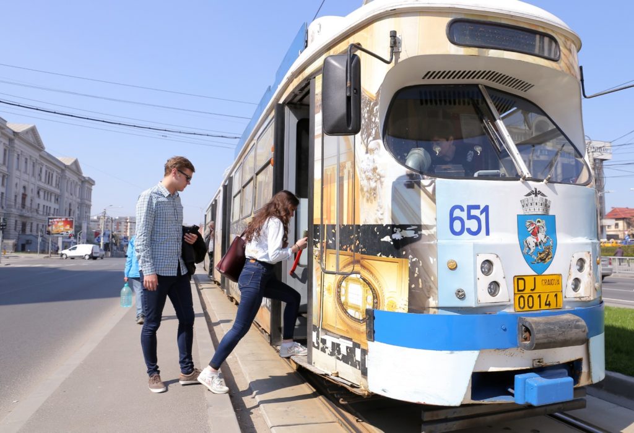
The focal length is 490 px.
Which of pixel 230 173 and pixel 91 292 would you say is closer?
pixel 230 173

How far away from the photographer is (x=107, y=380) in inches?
188

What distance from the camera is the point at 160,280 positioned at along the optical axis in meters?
4.33

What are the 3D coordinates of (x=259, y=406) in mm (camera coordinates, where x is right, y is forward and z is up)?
(-500, 4305, -1661)

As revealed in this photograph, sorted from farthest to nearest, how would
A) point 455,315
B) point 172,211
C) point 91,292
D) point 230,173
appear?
point 91,292, point 230,173, point 172,211, point 455,315

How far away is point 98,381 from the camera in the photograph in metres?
4.76

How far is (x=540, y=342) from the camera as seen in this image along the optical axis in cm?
295

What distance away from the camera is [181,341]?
15.1ft

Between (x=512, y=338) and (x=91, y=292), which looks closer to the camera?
(x=512, y=338)

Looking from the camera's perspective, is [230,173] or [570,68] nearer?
[570,68]

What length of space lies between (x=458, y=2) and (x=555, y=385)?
8.43ft

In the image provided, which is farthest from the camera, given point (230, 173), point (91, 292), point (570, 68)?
point (91, 292)

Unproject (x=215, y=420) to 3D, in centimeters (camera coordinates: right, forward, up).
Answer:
(-77, 372, -154)

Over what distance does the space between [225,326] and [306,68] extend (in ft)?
17.3

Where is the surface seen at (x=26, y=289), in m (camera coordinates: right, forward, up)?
(-8.99, 15.28, -2.27)

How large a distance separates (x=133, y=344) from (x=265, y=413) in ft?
10.5

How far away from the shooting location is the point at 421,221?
10.4 ft

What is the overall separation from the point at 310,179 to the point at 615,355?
4.18 metres

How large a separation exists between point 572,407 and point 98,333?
6.53 metres

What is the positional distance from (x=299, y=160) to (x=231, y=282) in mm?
5466

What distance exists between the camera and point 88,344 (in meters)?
6.54

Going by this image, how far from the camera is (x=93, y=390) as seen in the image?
4461mm

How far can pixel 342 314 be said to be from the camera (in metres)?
3.65
